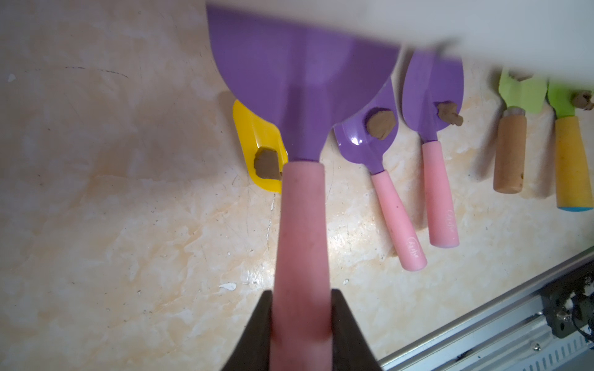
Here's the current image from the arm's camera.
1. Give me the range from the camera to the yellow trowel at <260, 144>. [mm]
About 197 mm from the camera.
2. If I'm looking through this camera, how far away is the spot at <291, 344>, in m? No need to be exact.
0.06 m from the camera.
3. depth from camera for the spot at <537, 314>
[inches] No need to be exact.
Maybe 11 in.
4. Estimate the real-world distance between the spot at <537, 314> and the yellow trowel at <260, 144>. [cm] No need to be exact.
Around 43 cm.
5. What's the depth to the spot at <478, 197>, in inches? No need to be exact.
About 10 in from the camera.
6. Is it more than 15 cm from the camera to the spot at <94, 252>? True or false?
True
